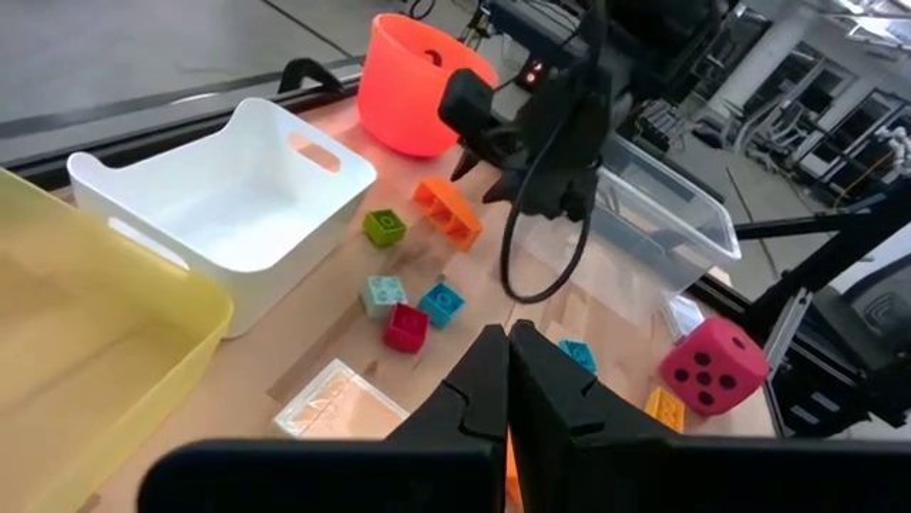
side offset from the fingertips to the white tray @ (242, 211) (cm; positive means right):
-21
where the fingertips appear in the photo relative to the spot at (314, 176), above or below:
below
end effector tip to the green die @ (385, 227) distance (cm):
38
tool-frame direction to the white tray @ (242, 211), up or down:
down
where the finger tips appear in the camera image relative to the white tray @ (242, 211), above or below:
below
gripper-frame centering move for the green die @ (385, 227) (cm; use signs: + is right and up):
-9, -7
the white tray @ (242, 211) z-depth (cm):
42
